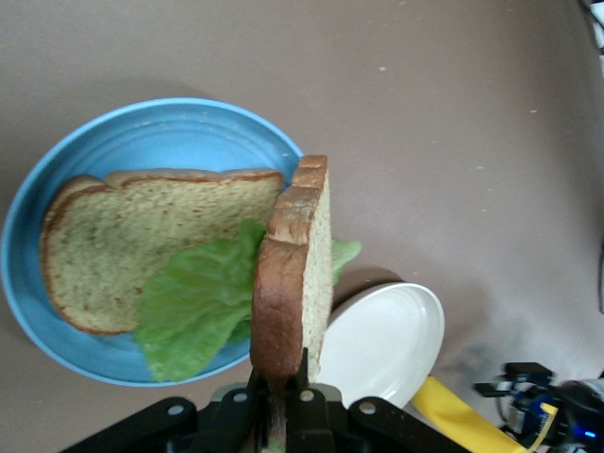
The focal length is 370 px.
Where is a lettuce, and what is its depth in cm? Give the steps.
Position in the image: (194, 302)
Edges: (182, 251), (228, 341)
Size in pixels = √((228 − 182)² + (341 − 251)²) = 101 px
Physical size ≈ 5.9 cm
Depth = focal length × physical size / size in pixels = 370 × 5.9 / 101 = 21.6 cm
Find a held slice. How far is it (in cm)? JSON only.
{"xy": [293, 265], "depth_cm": 13.4}
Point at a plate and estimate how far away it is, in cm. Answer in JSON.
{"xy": [38, 316], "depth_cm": 21.1}
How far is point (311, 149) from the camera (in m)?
0.288
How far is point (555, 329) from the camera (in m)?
0.695
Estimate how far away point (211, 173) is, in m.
0.236
